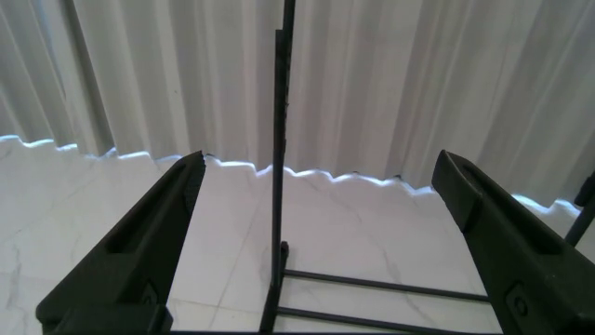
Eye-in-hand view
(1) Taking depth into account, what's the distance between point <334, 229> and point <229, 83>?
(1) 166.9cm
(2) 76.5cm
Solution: 2
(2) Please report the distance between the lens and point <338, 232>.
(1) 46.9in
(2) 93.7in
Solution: 1
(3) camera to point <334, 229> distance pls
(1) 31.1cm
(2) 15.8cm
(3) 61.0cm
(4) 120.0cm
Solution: 4
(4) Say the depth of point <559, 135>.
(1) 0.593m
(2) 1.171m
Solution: 2
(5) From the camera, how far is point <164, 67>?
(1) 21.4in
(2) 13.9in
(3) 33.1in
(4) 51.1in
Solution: 4
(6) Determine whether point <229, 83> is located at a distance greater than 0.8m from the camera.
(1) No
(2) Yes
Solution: 2
